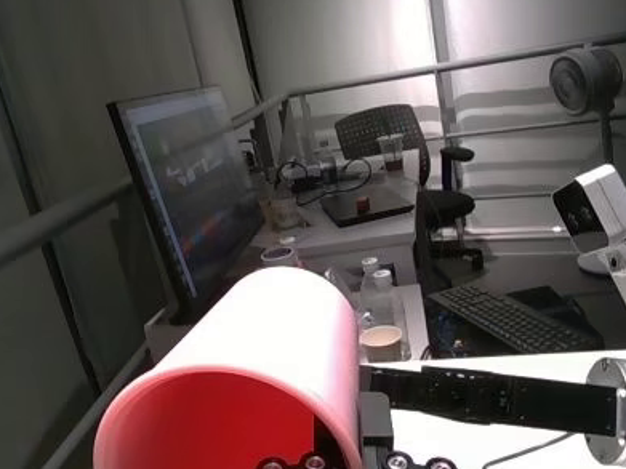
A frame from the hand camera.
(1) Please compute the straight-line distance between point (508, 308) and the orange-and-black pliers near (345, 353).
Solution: The camera can't see the orange-and-black pliers from here.
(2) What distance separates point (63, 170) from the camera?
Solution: 147 cm.
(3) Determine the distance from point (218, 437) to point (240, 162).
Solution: 145 cm.
